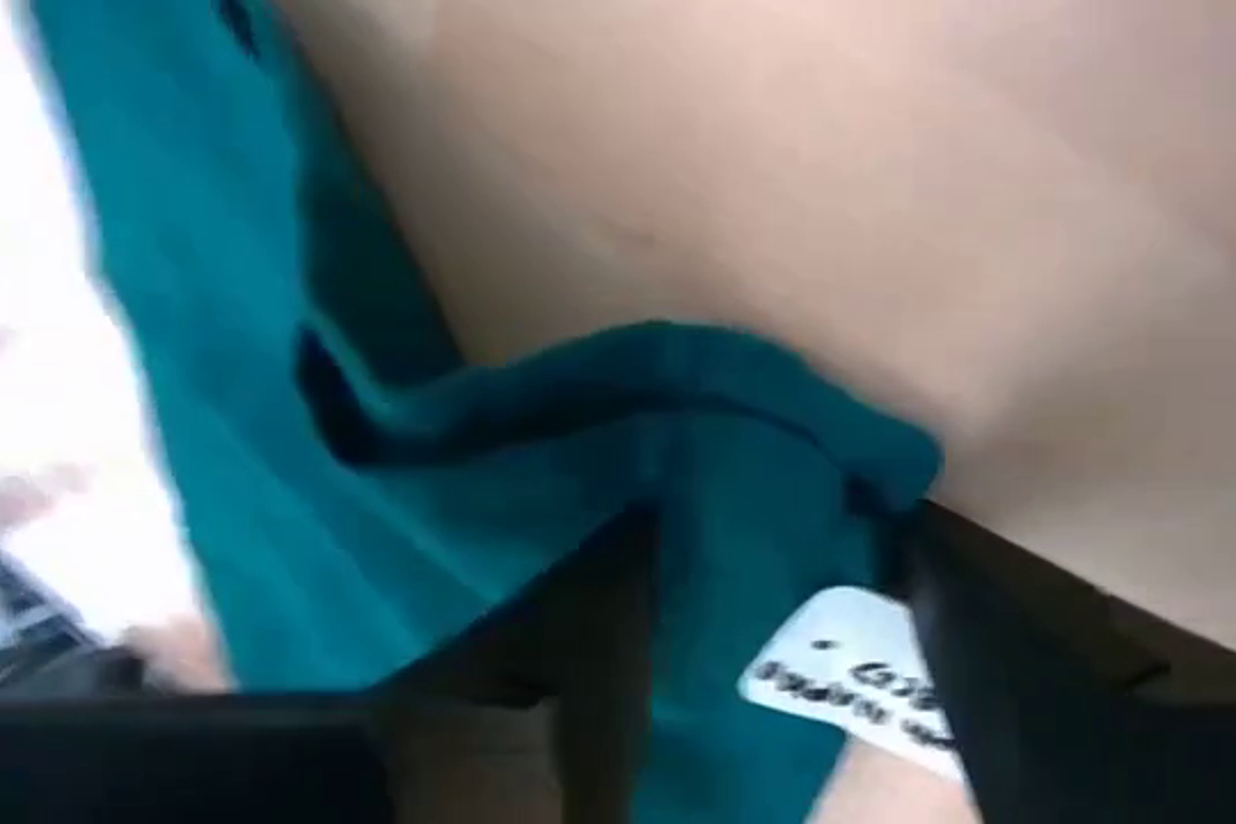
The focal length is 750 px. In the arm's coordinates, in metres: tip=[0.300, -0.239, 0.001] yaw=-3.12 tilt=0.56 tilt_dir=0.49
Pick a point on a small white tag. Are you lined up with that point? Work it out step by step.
Small white tag: at (841, 674)
Where the gripper would land: (803, 520)
Error right in the image ≈ 0.008 m
Error up in the image ≈ -0.035 m
Image right, in the arm's axes = (cos(yaw), sin(yaw)) = (cos(-3.12), sin(-3.12)) = (-1.000, -0.022)
Image up, in the arm's axes = (-sin(yaw), cos(yaw)) = (0.022, -1.000)
Move = error right × image right + error up × image up = 0.008 × (-1.000, -0.022) + (-0.035) × (0.022, -1.000) = (-0.009, 0.035) m
New position = tip + move = (0.300, -0.239) + (-0.009, 0.035) = (0.291, -0.204) m
Length of the move = √((-0.009)² + 0.035²) = 0.036 m
Lined up (within 0.02 m)? 0.036 ≥ 0.02, so no
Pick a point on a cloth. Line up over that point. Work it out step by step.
Cloth: at (397, 477)
Where the gripper would land: (803, 520)
Error right in the image ≈ -0.073 m
Error up in the image ≈ -0.009 m, after correcting for the viewing angle (in raw pixels, the point is above the landing spot)
Image right, in the arm's axes = (cos(yaw), sin(yaw)) = (cos(-3.12), sin(-3.12)) = (-1.000, -0.022)
Image up, in the arm's axes = (-sin(yaw), cos(yaw)) = (0.022, -1.000)
Move = error right × image right + error up × image up = -0.073 × (-1.000, -0.022) + (-0.009) × (0.022, -1.000) = (0.073, 0.011) m
New position = tip + move = (0.300, -0.239) + (0.073, 0.011) = (0.373, -0.228) m
Length of the move = √(0.073² + 0.011²) = 0.074 m
Lined up before the move (within 0.02 m)? 0.074 ≥ 0.02, so no
